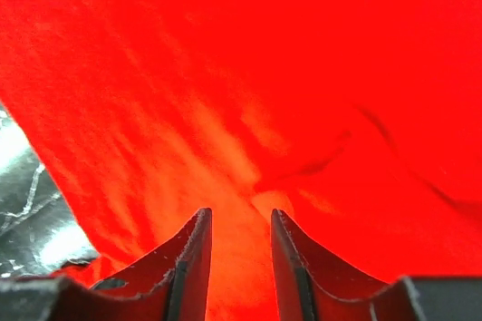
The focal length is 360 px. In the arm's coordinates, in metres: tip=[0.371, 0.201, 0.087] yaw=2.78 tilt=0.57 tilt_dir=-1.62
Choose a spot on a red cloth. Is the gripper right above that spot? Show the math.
Red cloth: pixel (344, 89)
Spot straight below the gripper: (265, 162)
Error right in the image ≈ 0.044 m
Error up in the image ≈ 0.045 m
Image right, in the arm's axes = (cos(yaw), sin(yaw)) = (cos(2.78), sin(2.78)) = (-0.935, 0.354)
Image up, in the arm's axes = (-sin(yaw), cos(yaw)) = (-0.354, -0.935)
Move = error right * image right + error up * image up = 0.044 * (-0.935, 0.354) + 0.045 * (-0.354, -0.935) = (-0.057, -0.026) m
Target = tip + move = (0.371, 0.201) + (-0.057, -0.026) = (0.314, 0.175) m
Length of the move = sqrt((-0.057)^2 + (-0.026)^2) = 0.063 m
Lined up (within 0.02 m)? 0.063 >= 0.02, so no
